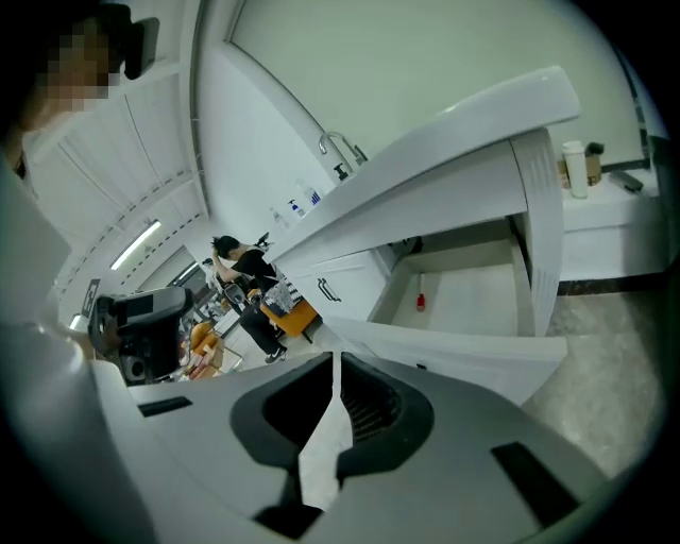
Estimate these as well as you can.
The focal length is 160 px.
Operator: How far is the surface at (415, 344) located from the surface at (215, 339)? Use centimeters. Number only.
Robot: 228.3
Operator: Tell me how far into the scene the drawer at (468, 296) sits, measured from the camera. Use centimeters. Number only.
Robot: 24.9
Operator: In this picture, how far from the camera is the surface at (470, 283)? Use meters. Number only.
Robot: 0.262
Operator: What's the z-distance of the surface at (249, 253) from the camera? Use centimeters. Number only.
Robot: 126.4
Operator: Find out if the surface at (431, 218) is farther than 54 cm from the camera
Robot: no
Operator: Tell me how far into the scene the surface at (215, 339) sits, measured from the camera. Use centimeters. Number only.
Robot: 160.3
